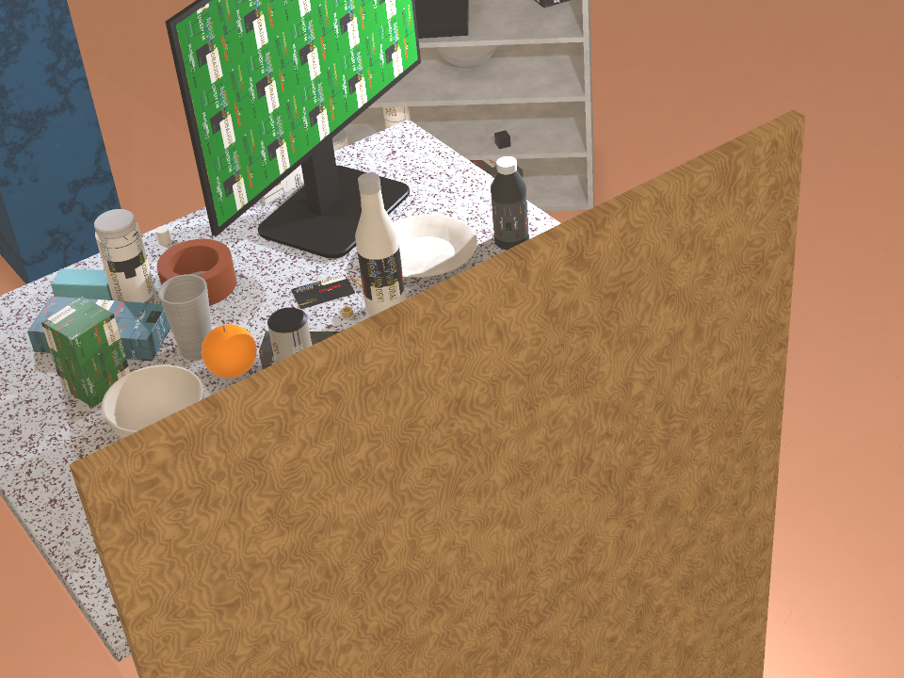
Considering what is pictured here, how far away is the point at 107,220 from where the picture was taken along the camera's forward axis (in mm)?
2228

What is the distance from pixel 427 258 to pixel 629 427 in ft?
1.765

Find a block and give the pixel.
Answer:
(81, 284)

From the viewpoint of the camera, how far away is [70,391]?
214.4 centimetres

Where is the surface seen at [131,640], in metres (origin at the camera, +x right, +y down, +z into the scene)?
(-0.332, 0.313, 1.579)

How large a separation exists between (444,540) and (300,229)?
0.761 meters

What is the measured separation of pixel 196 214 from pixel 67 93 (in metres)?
1.285

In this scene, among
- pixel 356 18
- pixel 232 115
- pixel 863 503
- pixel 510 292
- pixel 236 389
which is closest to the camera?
pixel 236 389

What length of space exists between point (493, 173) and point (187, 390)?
2037mm

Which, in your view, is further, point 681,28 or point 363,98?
point 681,28

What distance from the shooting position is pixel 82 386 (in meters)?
2.106

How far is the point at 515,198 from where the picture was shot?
7.464 feet

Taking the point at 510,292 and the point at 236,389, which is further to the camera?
the point at 510,292

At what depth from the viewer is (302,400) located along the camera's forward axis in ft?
5.103

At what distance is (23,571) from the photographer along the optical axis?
3.075 meters

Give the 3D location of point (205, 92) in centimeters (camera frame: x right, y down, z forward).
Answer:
(-33.6, -33.6, 208.0)

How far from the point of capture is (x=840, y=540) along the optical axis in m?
2.962

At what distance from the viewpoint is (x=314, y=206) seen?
2.426 meters
